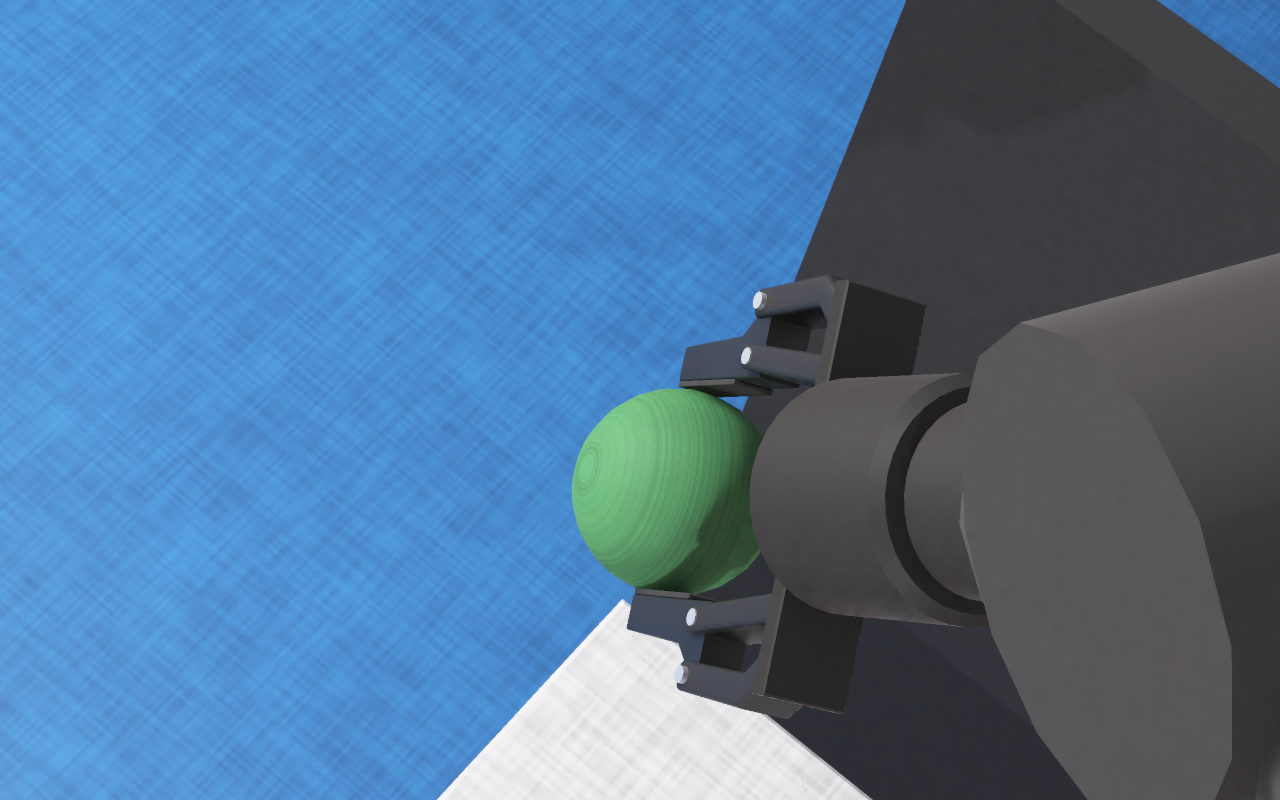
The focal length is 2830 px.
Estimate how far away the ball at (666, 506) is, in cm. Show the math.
Actual span ~ 5.4 cm
Edge pixels: (664, 590), (669, 389)
Apparent span = sqrt((669 - 664)**2 + (590 - 389)**2) = 201 px
Distance = focal length * actual span / apparent span = 2830 * 5.4 / 201 = 76.0 cm
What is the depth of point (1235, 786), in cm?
49.4
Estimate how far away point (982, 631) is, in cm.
97.5
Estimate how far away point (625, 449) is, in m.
0.753
